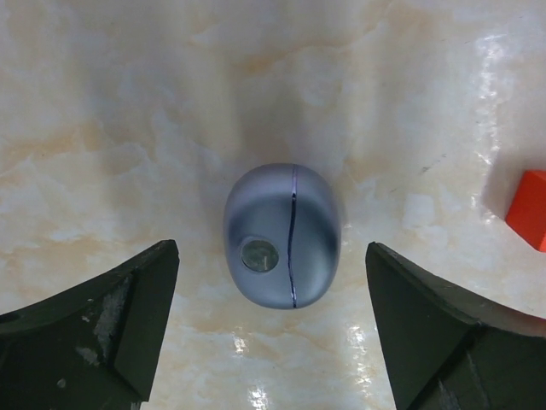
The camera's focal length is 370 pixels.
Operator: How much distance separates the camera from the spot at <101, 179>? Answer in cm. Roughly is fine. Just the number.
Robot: 17
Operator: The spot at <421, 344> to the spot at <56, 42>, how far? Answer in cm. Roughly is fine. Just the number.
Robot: 17
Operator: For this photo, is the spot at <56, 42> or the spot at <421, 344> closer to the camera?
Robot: spot at <421, 344>
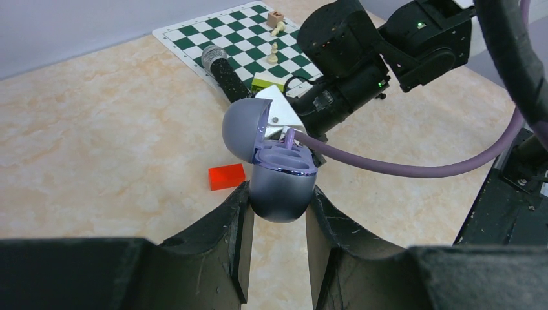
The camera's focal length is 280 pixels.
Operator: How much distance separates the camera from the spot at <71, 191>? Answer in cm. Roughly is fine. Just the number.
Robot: 37
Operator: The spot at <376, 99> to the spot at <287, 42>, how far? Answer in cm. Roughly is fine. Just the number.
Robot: 25
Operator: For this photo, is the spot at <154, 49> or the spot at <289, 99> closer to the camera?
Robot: spot at <289, 99>
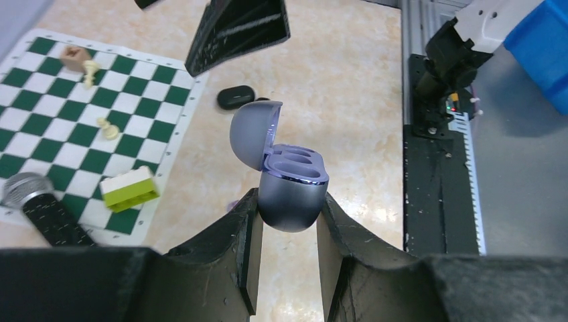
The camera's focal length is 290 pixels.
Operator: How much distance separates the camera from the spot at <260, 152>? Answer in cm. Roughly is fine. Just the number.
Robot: 13
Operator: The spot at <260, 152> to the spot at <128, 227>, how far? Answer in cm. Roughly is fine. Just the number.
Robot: 36
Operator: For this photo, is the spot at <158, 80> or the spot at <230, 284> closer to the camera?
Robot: spot at <230, 284>
